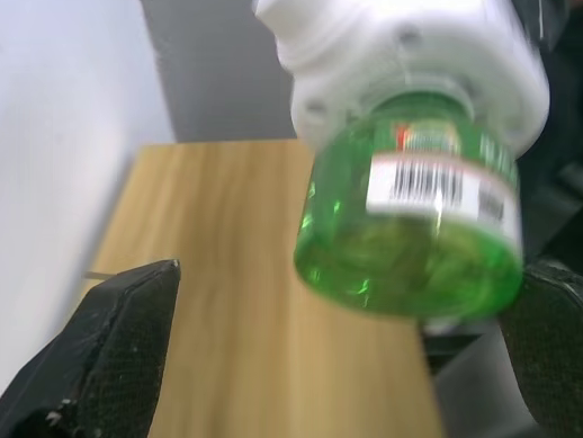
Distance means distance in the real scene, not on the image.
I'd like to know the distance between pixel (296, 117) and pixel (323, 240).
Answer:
Somewhere around 0.038 meters.
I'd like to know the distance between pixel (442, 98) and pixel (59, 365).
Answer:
Somewhere around 0.083 meters.
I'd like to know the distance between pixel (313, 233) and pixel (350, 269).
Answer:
Somewhere around 0.010 meters.
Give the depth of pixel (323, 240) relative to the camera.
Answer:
Depth: 0.081 meters.
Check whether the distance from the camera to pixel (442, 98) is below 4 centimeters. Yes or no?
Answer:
no
